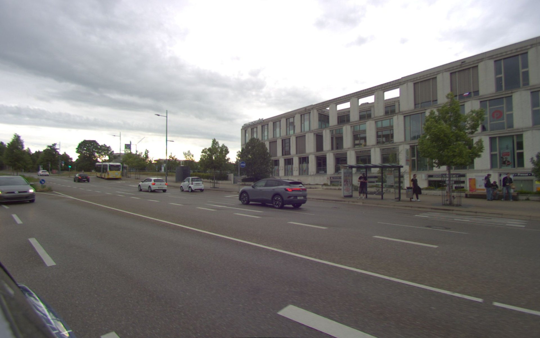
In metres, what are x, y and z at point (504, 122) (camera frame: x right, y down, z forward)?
(24.71, -4.55, 29.03)

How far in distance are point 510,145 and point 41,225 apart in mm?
38118

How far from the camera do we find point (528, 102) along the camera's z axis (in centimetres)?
2749

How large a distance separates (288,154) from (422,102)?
2596 cm

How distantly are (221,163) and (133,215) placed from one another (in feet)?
73.3

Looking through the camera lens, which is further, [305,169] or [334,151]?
[305,169]

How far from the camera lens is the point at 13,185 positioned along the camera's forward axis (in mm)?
15722

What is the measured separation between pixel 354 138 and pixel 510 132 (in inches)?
996

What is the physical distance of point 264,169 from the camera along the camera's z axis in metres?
40.5

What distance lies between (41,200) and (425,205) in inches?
896

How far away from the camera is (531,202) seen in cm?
1747

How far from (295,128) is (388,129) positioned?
1658 centimetres

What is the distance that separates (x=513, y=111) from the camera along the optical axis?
93.8 feet

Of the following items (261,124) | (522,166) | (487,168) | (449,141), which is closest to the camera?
(449,141)

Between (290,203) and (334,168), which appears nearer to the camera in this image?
(290,203)

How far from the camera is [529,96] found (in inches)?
1080

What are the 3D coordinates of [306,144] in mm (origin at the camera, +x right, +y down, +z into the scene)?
(7568, -4197, 51445)

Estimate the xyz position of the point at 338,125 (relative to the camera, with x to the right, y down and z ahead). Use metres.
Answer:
(11.79, -6.71, 45.74)

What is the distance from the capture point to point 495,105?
29.7m

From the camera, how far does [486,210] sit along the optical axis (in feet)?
45.4

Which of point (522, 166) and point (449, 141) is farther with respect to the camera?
point (522, 166)

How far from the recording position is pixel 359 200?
19427mm

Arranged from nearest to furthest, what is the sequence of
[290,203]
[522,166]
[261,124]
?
[290,203] < [522,166] < [261,124]
